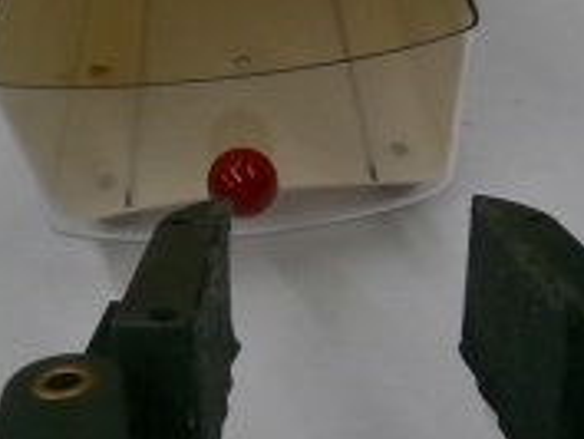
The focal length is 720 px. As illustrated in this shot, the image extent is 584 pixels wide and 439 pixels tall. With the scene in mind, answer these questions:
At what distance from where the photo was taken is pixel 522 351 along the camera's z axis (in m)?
0.082

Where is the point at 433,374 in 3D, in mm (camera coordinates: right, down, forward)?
(39, 42, 198)

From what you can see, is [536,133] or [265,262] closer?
[265,262]

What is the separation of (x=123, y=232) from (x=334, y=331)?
7.7 cm

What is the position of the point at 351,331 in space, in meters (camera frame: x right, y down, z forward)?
(0.017, 0.032, 0.208)

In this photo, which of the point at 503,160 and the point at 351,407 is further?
the point at 503,160

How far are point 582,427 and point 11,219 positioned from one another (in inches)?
8.42

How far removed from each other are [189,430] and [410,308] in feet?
0.472

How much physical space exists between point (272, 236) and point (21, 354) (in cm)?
8.4

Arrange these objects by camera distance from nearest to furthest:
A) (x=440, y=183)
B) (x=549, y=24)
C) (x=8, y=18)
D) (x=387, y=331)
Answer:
(x=8, y=18) < (x=387, y=331) < (x=440, y=183) < (x=549, y=24)

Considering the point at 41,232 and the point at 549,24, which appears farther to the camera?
the point at 549,24

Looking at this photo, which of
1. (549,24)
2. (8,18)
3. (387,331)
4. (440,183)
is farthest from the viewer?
(549,24)

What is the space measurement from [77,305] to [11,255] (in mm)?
33

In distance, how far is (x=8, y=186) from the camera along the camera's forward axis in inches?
10.08

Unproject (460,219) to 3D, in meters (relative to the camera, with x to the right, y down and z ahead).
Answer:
(0.054, 0.000, 0.232)

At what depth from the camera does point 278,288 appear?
219 mm

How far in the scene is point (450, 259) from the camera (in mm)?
223

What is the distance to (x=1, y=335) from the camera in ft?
0.709

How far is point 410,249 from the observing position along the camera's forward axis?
225 mm

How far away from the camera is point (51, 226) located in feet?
0.787

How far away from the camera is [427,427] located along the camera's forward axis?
18.8 cm

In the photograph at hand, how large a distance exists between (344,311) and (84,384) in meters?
0.148

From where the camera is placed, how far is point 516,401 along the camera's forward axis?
8.5 cm
